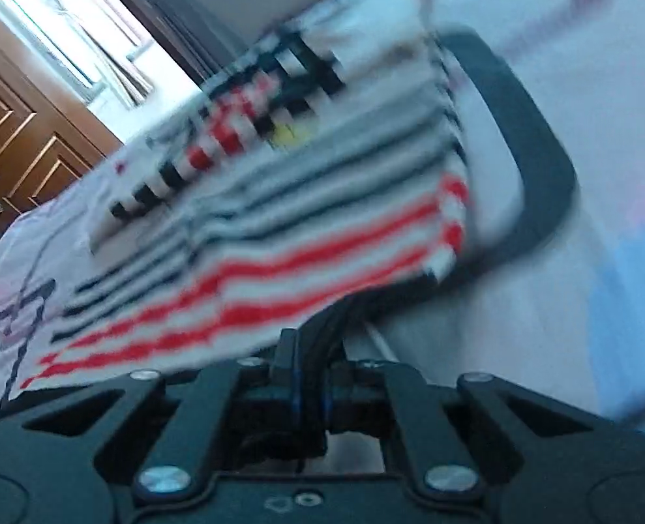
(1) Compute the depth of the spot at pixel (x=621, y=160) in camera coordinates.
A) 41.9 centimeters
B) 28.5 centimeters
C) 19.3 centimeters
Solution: C
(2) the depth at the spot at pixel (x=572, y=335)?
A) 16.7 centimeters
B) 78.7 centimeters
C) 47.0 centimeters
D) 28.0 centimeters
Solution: A
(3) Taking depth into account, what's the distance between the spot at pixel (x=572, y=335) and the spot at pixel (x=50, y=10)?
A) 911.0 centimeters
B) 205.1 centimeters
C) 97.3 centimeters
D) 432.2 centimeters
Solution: D
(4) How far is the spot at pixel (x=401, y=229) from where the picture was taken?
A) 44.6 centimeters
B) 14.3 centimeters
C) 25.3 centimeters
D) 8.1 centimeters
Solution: C
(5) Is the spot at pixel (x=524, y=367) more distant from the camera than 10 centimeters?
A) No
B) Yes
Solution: B
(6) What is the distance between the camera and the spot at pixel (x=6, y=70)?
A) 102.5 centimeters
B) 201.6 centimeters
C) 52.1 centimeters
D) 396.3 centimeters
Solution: B
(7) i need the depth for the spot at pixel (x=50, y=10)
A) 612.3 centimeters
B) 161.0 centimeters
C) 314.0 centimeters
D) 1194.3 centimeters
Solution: C
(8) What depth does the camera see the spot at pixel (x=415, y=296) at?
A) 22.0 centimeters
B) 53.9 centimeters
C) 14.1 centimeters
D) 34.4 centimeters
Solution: A
